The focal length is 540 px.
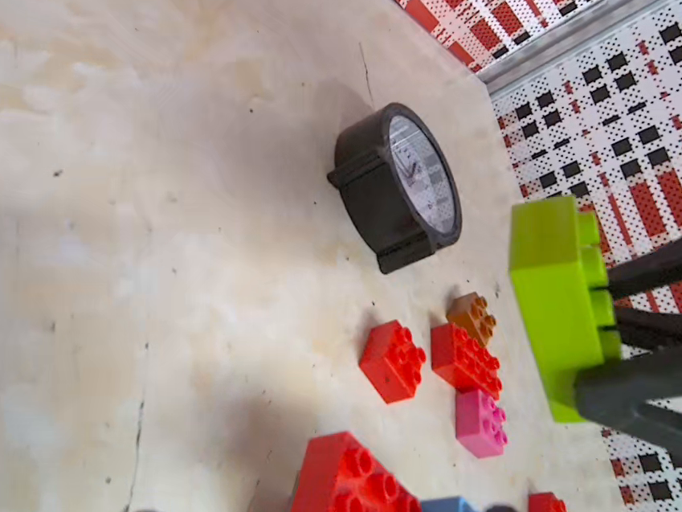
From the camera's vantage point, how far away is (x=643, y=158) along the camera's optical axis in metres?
0.732

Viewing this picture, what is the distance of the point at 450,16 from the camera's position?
28.36 inches

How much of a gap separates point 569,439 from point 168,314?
0.478 meters

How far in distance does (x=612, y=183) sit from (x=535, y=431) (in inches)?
15.62

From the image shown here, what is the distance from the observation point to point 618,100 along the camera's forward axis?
2.477 ft

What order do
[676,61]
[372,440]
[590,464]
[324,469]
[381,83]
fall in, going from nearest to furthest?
[324,469] → [372,440] → [381,83] → [590,464] → [676,61]

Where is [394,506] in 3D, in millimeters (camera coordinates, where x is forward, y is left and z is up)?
(211, -20, -88)

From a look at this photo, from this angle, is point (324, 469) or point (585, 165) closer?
point (324, 469)

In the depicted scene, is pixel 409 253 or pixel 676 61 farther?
pixel 676 61

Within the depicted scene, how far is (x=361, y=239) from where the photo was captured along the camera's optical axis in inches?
14.52

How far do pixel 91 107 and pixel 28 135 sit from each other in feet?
0.111

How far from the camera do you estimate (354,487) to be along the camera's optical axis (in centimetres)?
19.8

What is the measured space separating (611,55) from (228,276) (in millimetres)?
721

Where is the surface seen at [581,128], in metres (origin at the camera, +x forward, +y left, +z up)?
(0.781, -0.341, 0.172)

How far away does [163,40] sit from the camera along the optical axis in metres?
0.273

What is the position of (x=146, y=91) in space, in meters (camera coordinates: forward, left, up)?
(0.252, 0.093, 0.074)

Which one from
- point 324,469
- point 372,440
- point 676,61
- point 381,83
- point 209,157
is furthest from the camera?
point 676,61

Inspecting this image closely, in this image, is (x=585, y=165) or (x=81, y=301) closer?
(x=81, y=301)

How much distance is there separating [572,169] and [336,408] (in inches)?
24.54

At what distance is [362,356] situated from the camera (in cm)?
32.2

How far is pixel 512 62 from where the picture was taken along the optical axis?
816 mm

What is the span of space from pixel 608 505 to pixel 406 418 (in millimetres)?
374

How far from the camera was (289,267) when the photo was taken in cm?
29.8
